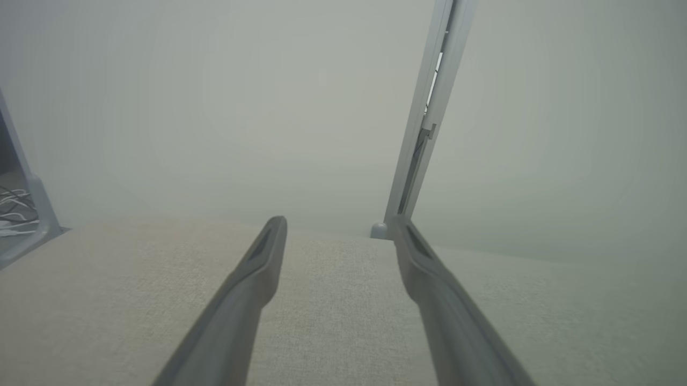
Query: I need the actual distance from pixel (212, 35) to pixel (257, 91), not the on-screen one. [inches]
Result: My estimate is 5.3 in.
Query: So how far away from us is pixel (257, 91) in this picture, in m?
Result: The camera is 0.561 m from pixel (257, 91).
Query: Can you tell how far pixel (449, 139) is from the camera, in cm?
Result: About 60.0 cm from the camera.
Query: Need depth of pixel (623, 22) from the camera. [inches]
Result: 18.7 in or so.
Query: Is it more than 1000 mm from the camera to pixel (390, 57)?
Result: No
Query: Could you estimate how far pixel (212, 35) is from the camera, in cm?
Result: Estimated at 51.5 cm.
